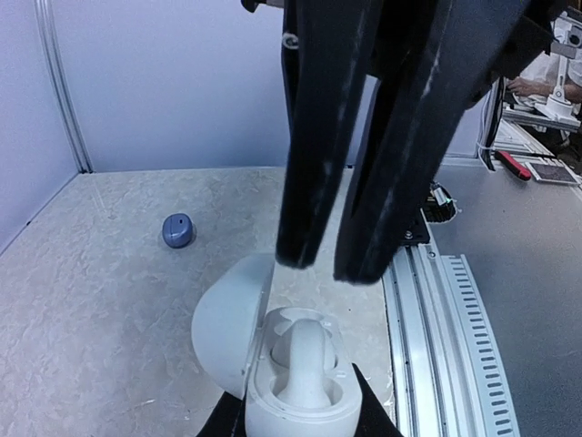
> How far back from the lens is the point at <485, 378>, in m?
0.267 metres
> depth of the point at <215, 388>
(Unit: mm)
289 millimetres
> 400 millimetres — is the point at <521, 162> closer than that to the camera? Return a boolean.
false
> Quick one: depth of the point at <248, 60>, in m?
0.597 metres
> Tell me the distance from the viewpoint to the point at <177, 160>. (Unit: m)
0.751 metres
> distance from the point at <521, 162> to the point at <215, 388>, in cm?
78.2 centimetres
